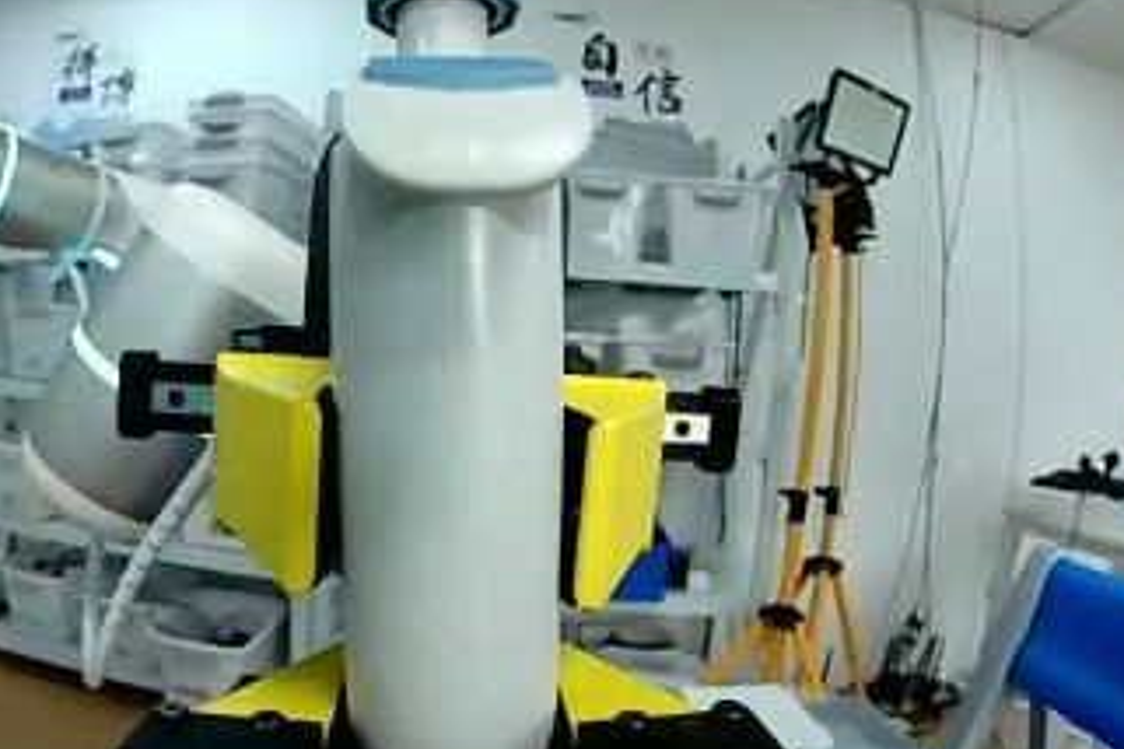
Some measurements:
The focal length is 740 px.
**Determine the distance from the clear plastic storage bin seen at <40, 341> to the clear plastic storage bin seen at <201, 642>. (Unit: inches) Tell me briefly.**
Just about 40.1 in.

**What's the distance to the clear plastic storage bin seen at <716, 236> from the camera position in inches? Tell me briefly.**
The camera is 70.1 in from the clear plastic storage bin seen at <716, 236>.

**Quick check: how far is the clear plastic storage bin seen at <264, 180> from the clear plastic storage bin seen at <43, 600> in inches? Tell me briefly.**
The distance is about 58.1 in.

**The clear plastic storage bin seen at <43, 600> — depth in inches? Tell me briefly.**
That's 79.2 in.

